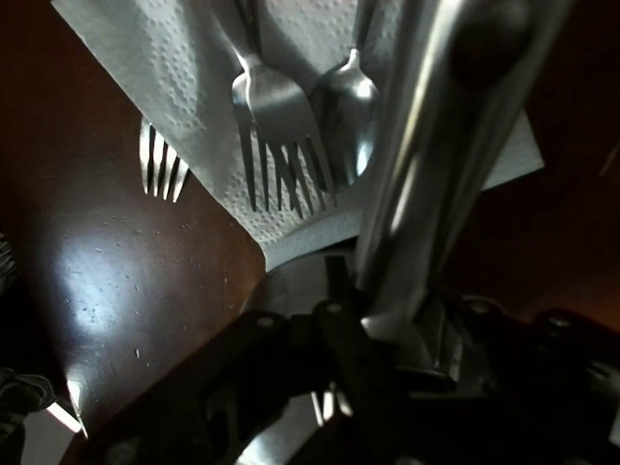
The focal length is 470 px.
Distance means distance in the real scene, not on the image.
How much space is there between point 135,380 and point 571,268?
12.45 inches

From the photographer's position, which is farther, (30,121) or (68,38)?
(30,121)

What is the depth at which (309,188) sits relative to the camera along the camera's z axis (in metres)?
0.235

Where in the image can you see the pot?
(289, 283)

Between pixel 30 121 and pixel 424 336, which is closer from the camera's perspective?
pixel 424 336

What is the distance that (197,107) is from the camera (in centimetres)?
20.9

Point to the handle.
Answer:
(447, 130)

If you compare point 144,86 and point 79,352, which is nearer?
point 144,86

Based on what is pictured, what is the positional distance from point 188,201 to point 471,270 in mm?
163

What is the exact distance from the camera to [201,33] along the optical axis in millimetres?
194

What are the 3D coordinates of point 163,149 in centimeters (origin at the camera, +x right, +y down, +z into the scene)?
(-7.2, -4.1, 23.1)

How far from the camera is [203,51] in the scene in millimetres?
198

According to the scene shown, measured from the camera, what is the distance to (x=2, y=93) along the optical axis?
22.1 centimetres

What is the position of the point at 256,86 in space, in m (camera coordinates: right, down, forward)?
(-0.024, -0.064, 0.206)

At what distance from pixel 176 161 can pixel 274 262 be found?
7.5 centimetres

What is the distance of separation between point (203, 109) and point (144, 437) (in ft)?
0.519

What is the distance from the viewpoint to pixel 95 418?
0.415 meters

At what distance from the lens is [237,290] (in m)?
0.296

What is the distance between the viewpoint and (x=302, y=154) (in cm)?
22.7
